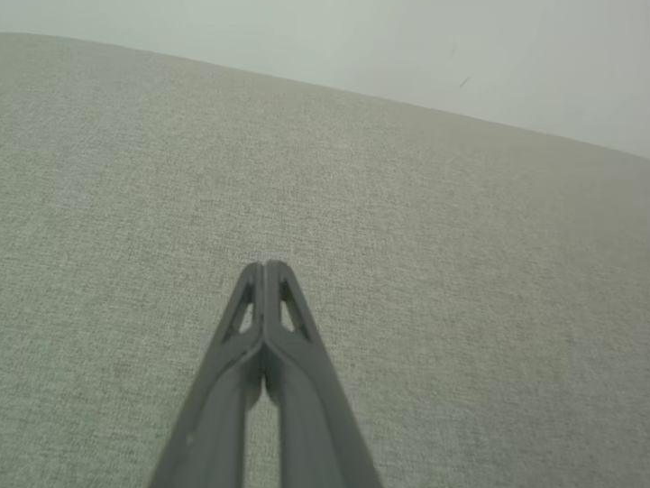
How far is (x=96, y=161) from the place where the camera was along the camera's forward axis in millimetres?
245

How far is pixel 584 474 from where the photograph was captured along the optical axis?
189mm

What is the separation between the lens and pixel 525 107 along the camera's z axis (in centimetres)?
70.3

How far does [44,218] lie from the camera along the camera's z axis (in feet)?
0.666

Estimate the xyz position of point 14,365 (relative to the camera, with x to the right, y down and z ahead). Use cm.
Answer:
(-11.9, 4.7, 15.0)

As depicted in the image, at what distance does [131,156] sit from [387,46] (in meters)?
0.486

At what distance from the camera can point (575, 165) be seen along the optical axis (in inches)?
17.14

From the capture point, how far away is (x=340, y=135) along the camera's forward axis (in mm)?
345

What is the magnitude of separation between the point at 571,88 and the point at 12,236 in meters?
0.746

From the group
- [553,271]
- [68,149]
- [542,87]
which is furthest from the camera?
[542,87]

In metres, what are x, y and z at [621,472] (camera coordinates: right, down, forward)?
(0.126, 0.098, 0.195)

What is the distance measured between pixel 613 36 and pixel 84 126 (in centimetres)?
70.1

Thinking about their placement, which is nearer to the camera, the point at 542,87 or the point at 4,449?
the point at 4,449

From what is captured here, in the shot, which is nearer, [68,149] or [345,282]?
[345,282]

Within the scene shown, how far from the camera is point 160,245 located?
209 millimetres

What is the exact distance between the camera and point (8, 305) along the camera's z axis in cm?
16.6

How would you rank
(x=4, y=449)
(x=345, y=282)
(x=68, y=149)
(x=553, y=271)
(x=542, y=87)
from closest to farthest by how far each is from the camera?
(x=4, y=449) → (x=345, y=282) → (x=68, y=149) → (x=553, y=271) → (x=542, y=87)

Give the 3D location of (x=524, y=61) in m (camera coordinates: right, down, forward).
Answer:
(0.278, -0.256, 0.664)

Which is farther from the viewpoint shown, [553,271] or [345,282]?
[553,271]

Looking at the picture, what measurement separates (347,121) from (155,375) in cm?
27.7

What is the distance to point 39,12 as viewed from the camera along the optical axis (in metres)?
0.559

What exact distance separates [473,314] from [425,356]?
4.3cm
